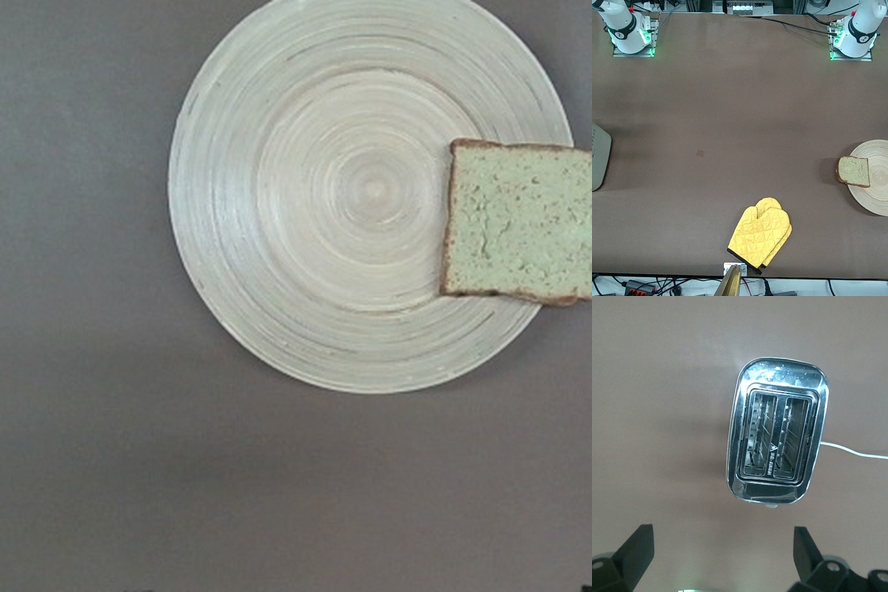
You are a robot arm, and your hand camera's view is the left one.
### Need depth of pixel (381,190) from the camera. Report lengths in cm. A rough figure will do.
Close to 55 centimetres.

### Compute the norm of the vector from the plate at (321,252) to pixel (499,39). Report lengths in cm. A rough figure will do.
Close to 20 centimetres.

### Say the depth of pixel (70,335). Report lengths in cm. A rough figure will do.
Close to 62 centimetres.

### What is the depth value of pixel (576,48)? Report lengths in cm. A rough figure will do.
Roughly 52 centimetres from the viewpoint.

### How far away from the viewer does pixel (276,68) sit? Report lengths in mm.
Depth: 541 millimetres.

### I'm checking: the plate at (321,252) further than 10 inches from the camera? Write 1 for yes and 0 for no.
1

